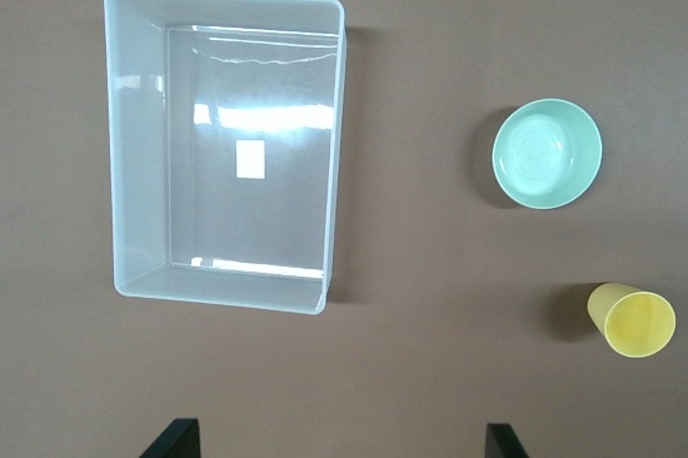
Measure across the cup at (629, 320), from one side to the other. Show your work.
Actual size: about 7.7 cm
Edge pixels: (619, 353), (639, 289)
Size in pixels = sqrt((639 - 619)^2 + (353 - 289)^2) = 67 px
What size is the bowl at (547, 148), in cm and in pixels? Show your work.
Actual size: about 12.4 cm
Edge pixels: (547, 99), (547, 208)
Size in pixels = 208 - 99 = 109 px
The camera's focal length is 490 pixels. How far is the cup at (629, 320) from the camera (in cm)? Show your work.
Depth = focal length * actual size / size in pixels = 490 * 7.7 / 67 = 56.3 cm
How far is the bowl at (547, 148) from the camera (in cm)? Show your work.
Depth = focal length * actual size / size in pixels = 490 * 12.4 / 109 = 55.7 cm
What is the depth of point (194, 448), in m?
0.149
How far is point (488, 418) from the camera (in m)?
0.647
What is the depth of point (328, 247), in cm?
53.6
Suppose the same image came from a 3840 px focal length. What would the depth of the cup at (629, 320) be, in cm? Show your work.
Depth = focal length * actual size / size in pixels = 3840 * 7.7 / 67 = 441.3 cm
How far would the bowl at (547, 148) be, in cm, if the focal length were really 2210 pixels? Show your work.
Depth = focal length * actual size / size in pixels = 2210 * 12.4 / 109 = 251.4 cm
